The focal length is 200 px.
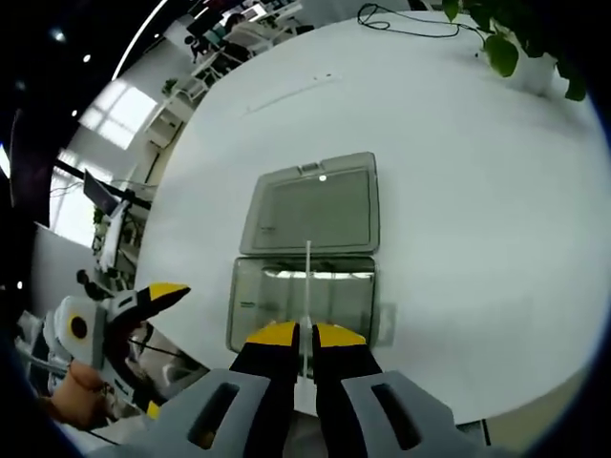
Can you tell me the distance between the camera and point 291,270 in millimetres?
241

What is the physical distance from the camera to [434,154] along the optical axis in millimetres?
197

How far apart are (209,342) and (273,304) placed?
0.512 feet

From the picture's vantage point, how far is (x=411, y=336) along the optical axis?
0.519ft

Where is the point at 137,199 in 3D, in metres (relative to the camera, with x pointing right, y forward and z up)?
(-0.800, 0.704, 0.158)

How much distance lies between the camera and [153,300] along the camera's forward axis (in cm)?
15.7

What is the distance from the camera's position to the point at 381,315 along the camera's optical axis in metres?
0.14

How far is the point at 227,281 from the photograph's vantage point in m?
0.29

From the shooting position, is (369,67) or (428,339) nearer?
(428,339)

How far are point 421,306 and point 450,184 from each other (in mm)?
136

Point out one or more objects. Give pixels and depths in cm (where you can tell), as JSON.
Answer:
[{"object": "box", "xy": [329, 209], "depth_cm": 21.8}, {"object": "divider", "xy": [307, 279]}]

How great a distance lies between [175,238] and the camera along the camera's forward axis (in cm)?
42.0

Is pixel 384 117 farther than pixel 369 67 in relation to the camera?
No

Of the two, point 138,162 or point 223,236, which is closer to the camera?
point 223,236

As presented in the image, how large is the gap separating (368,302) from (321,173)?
6.24 inches

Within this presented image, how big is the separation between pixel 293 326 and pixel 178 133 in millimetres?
4906

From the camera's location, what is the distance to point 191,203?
42.4cm

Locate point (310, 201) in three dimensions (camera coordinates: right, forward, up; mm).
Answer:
(5, 233, 36)
